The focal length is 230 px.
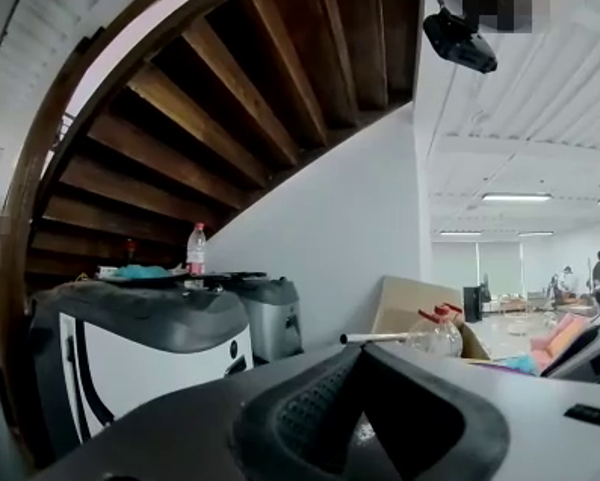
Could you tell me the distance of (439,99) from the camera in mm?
1217

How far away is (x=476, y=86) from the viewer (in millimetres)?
1201

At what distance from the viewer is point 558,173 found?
1792 mm

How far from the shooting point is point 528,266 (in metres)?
3.362

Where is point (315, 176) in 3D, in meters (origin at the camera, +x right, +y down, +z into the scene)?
(0.102, -0.481, 1.676)

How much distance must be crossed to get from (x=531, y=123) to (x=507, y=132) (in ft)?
0.887

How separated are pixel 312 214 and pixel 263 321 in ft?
2.770

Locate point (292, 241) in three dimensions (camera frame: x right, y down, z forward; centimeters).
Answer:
(-5.7, 0.6, 169.9)

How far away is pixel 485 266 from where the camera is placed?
13.059ft

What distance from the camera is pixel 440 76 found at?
102.4cm

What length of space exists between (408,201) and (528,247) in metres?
4.549

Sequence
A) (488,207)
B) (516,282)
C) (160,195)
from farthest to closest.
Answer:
(516,282)
(488,207)
(160,195)

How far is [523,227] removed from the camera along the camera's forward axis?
3.149 metres

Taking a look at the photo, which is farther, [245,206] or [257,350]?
[245,206]

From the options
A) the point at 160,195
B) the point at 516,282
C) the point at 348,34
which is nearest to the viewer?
the point at 348,34

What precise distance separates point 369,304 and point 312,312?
41.5 cm

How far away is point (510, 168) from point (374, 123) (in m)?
2.203

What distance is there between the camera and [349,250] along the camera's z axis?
1.570 metres

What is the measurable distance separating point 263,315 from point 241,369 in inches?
18.51

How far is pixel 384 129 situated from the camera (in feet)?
5.101

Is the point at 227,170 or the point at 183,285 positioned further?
the point at 227,170

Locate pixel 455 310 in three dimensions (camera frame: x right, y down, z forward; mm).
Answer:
(653, 317, 809)

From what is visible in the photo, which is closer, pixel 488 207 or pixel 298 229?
pixel 298 229
